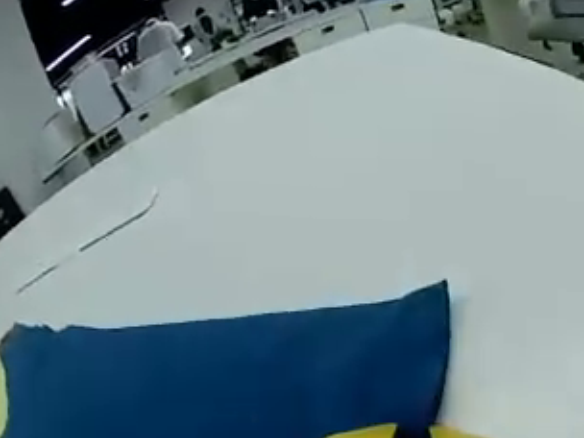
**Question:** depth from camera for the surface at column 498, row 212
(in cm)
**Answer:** 16.8

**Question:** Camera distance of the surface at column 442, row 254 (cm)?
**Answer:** 16.3

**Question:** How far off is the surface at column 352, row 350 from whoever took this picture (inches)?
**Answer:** 5.7

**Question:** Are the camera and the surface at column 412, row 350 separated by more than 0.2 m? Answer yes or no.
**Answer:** no

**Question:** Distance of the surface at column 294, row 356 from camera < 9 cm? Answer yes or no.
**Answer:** no

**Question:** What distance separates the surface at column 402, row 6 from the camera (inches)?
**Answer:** 74.7

